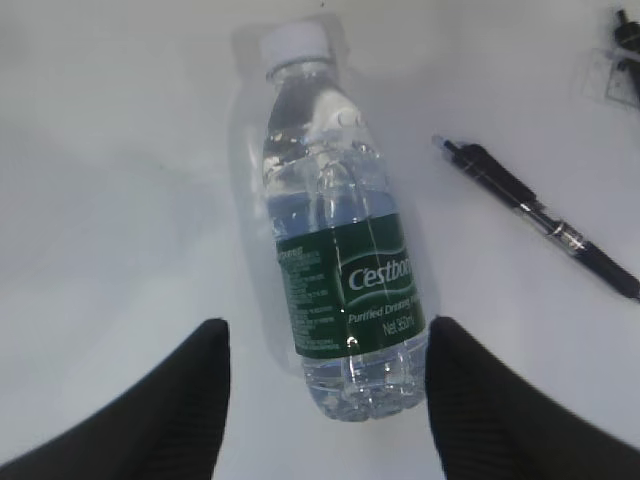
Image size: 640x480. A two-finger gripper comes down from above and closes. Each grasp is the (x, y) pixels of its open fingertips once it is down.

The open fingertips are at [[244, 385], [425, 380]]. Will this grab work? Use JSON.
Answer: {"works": false, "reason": "off_balance"}

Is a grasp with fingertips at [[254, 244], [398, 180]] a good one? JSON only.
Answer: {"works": true}

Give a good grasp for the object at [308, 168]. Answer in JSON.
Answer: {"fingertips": [[248, 234], [411, 198]]}

